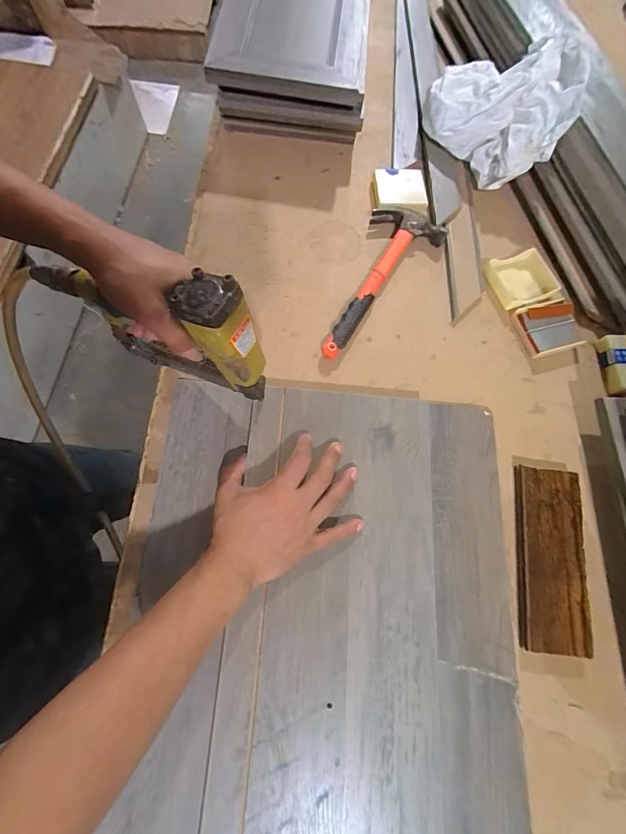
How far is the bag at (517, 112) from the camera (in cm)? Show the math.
Endpoints: (424, 128), (588, 79)
True size ≈ 24.3 cm
Size in the image = √((588 − 424)² + (128 − 79)²) = 171 px
Focal length ≈ 360 px
Distance from the camera = focal length × true size ÷ size in the image = 360 × 24.3 ÷ 171 = 51.2 cm
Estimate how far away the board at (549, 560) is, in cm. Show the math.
Endpoints: (548, 468), (556, 655)
True size ≈ 19.4 cm
Size in the image = √((556 − 548)² + (655 − 468)²) = 187 px
Distance from the camera = focal length × true size ÷ size in the image = 360 × 19.4 ÷ 187 = 37.3 cm
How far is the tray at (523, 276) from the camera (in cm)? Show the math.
Endpoints: (490, 289), (552, 272)
True size ≈ 8.7 cm
Size in the image = √((552 − 490)² + (289 − 272)²) = 64 px
Distance from the camera = focal length × true size ÷ size in the image = 360 × 8.7 ÷ 64 = 48.9 cm
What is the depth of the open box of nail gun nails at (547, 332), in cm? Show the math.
Endpoints: (518, 336), (577, 321)
True size ≈ 7.9 cm
Size in the image = √((577 − 518)² + (336 − 321)²) = 61 px
Distance from the camera = focal length × true size ÷ size in the image = 360 × 7.9 ÷ 61 = 46.6 cm
